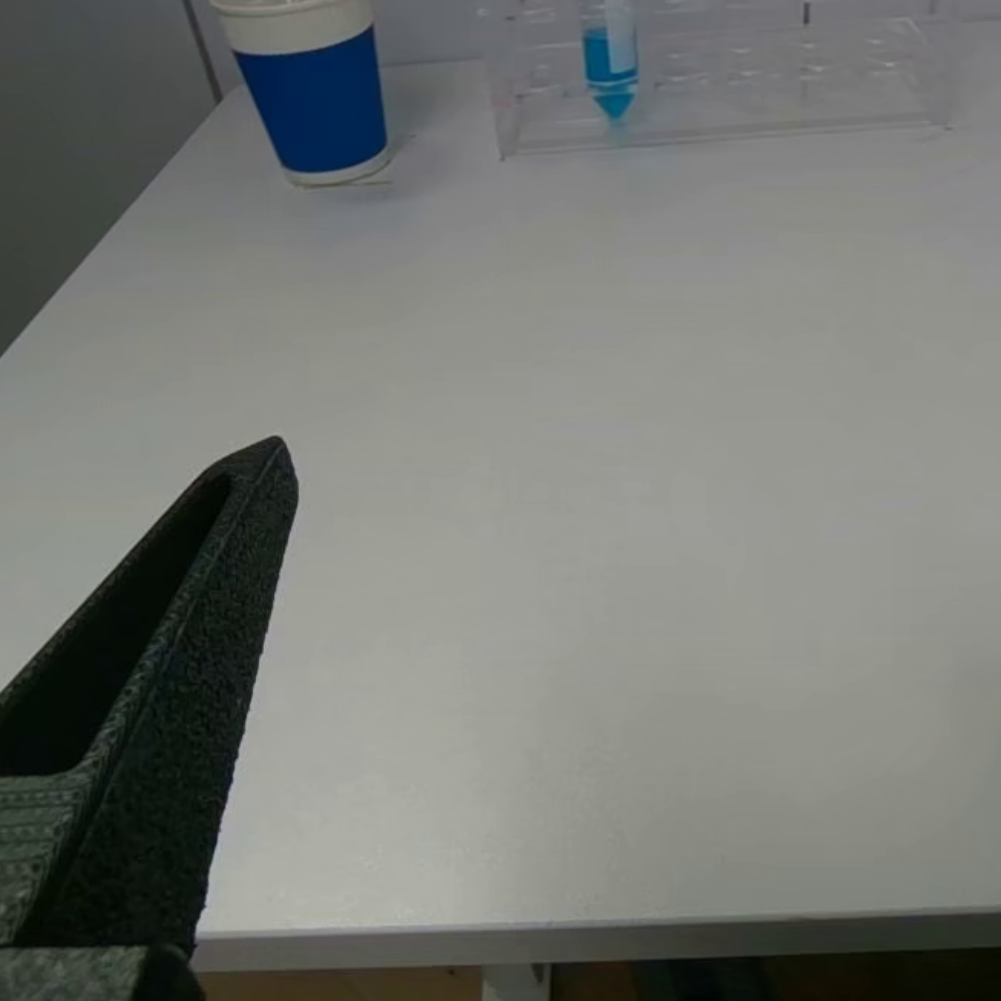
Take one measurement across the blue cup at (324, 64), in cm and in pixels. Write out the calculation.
Actual size ~ 6.8 cm
Endpoints: (240, 74), (377, 58)
Size in pixels = sqrt((377 - 240)**2 + (74 - 58)**2) = 138 px
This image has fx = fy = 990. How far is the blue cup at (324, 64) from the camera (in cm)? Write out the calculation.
Depth = focal length * actual size / size in pixels = 990 * 6.8 / 138 = 48.8 cm
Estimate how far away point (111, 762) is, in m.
0.075
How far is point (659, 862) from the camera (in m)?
0.223
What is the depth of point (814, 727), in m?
0.246
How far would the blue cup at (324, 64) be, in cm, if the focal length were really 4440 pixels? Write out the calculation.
Depth = focal length * actual size / size in pixels = 4440 * 6.8 / 138 = 218.8 cm
